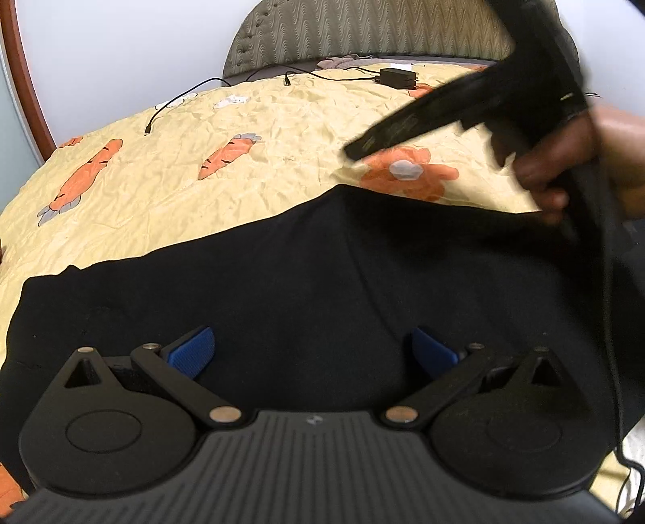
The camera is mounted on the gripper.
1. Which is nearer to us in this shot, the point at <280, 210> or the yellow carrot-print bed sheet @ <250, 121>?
point at <280, 210>
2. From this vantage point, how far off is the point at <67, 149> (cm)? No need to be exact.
50
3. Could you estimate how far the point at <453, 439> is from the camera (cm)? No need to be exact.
5
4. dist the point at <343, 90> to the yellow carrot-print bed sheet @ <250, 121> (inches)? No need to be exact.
7
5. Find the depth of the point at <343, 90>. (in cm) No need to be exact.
47
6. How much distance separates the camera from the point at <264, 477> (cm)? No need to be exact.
4
